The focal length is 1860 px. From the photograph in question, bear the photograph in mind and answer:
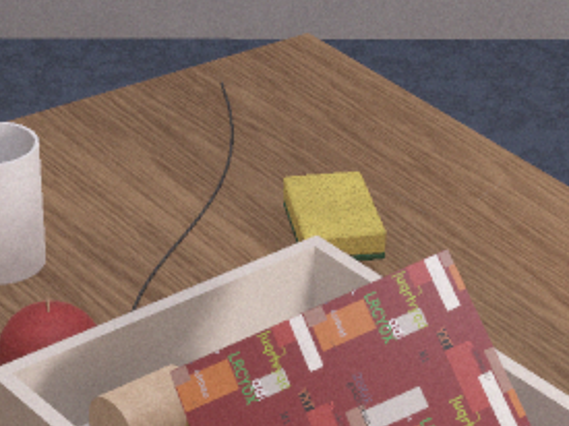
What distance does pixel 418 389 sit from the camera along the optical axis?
1227mm

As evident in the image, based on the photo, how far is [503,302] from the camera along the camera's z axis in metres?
1.54

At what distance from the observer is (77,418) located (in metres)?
1.38

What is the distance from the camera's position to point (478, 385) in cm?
121.9

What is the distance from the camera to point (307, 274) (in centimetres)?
147.6

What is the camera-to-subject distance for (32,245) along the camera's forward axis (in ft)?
5.09

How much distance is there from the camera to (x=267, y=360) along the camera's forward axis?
1261mm

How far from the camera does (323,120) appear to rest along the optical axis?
181.2 centimetres

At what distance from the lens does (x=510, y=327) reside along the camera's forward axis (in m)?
1.51

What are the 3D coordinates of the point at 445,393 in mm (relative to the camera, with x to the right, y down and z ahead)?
(106, 120, 1222)
